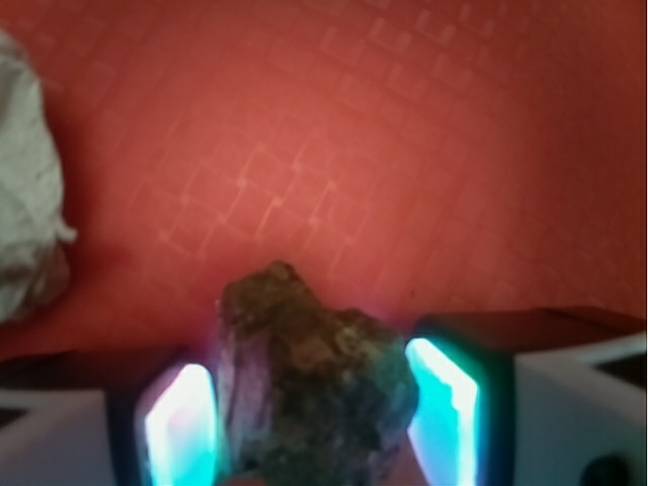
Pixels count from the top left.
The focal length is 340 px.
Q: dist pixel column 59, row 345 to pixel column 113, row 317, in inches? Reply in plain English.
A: Pixel column 59, row 345 and pixel column 113, row 317 are 0.5 inches apart.
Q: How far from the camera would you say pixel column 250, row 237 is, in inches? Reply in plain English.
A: The range from the camera to pixel column 250, row 237 is 2.6 inches.
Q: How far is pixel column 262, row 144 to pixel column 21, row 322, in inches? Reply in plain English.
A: Pixel column 262, row 144 and pixel column 21, row 322 sit about 2.3 inches from each other.
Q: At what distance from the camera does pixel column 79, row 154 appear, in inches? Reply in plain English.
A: The z-distance from the camera to pixel column 79, row 154 is 2.5 inches.
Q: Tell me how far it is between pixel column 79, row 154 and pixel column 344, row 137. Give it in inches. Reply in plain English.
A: The distance of pixel column 79, row 154 from pixel column 344, row 137 is about 2.1 inches.
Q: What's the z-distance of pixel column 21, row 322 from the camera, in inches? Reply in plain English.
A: Relative to the camera, pixel column 21, row 322 sits at a depth of 2.4 inches.
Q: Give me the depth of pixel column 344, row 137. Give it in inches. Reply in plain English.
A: Along the camera's viewing axis, pixel column 344, row 137 is 2.8 inches out.
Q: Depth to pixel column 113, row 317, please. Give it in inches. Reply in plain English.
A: From the look of it, pixel column 113, row 317 is 2.5 inches from the camera.
